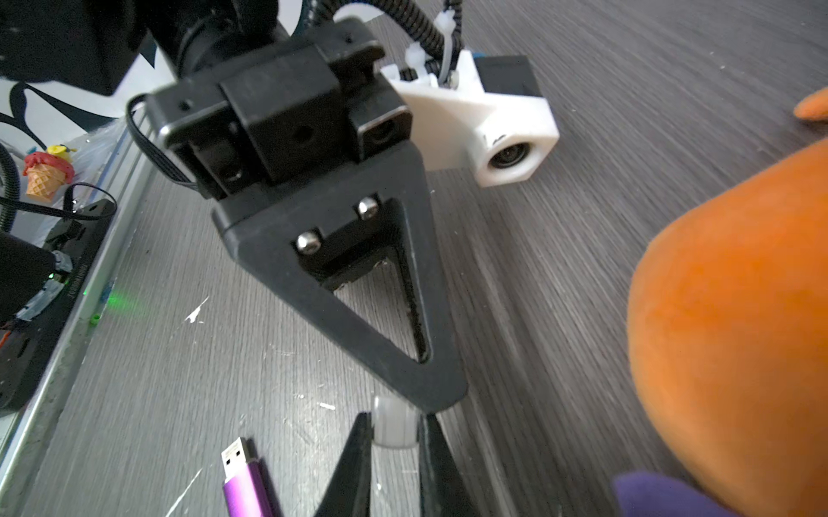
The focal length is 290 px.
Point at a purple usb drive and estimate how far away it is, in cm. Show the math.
Position in the image: (246, 496)
Opposite edges: (224, 485), (261, 475)
Size in the image = sqrt((261 - 224)^2 + (485 - 475)^2) = 38 px
Real size: about 1.8 cm
Distance from the camera = focal length * real size / size in the image = 290 * 1.8 / 38 = 13.7 cm
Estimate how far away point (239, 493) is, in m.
0.135
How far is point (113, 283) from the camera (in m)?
0.258
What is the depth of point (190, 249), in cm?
24.8
